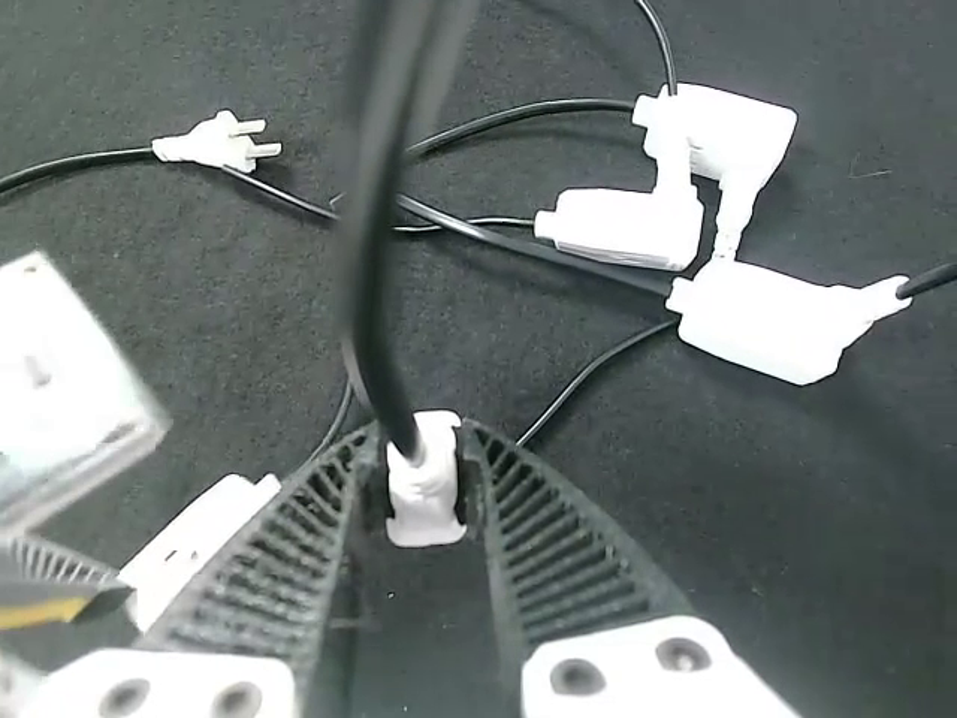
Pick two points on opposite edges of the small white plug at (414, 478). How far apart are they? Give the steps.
Actual size: about 1.2 cm
Edge pixels: (389, 480), (456, 477)
Apparent size = sqrt((456 - 389)^2 + (480 - 477)^2) = 67 px
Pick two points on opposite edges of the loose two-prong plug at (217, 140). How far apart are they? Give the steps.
Actual size: about 2.3 cm
Edge pixels: (214, 167), (221, 111)
Apparent size = sqrt((221 - 214)^2 + (167 - 111)^2) = 56 px
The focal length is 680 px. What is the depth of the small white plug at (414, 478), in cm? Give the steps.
Depth = focal length * actual size / apparent size = 680 * 1.2 / 67 = 12.2 cm
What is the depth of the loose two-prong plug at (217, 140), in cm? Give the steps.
Depth = focal length * actual size / apparent size = 680 * 2.3 / 56 = 27.9 cm
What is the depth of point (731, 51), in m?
0.284
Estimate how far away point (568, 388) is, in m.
0.235
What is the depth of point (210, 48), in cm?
30.1
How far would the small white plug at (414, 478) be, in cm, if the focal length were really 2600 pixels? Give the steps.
Depth = focal length * actual size / apparent size = 2600 * 1.2 / 67 = 46.6 cm
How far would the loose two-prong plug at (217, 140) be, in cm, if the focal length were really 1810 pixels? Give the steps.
Depth = focal length * actual size / apparent size = 1810 * 2.3 / 56 = 74.3 cm
